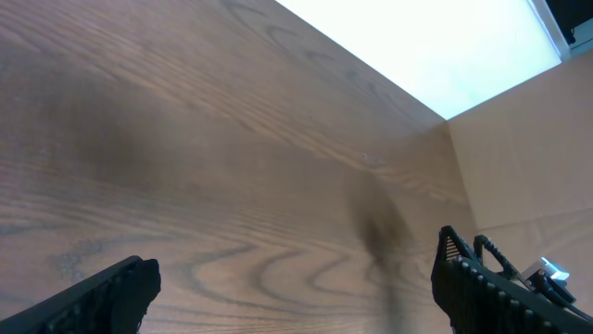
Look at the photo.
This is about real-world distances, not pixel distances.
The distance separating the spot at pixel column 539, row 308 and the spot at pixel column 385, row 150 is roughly 696 millimetres.
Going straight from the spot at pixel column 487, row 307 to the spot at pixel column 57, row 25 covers 468 millimetres.
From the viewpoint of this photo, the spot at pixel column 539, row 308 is 63 millimetres away.
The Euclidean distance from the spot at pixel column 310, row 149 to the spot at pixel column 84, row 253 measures 372 millimetres.
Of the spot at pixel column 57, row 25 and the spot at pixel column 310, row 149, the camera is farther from the spot at pixel column 310, row 149.
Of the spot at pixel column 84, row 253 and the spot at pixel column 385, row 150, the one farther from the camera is the spot at pixel column 385, row 150.
